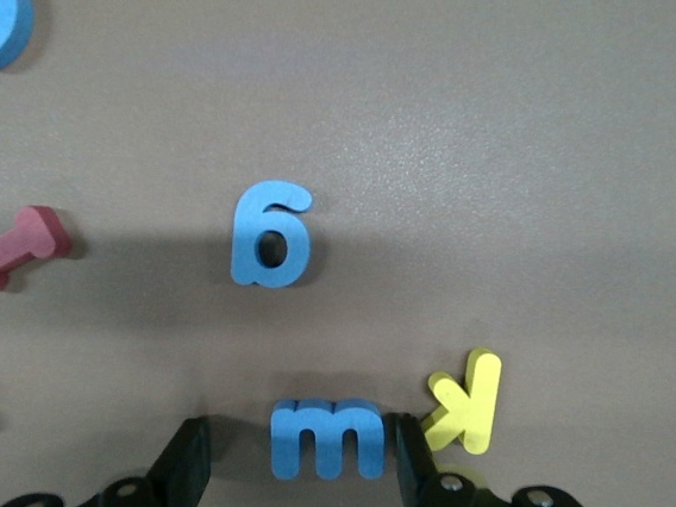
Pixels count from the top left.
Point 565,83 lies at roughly 0.146 meters from the camera.
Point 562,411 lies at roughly 0.153 meters from the camera.
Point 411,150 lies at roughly 0.146 meters from the camera.
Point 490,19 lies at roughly 0.144 meters from the camera.
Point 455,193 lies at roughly 0.148 meters from the camera.
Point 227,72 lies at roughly 0.144 meters from the camera.
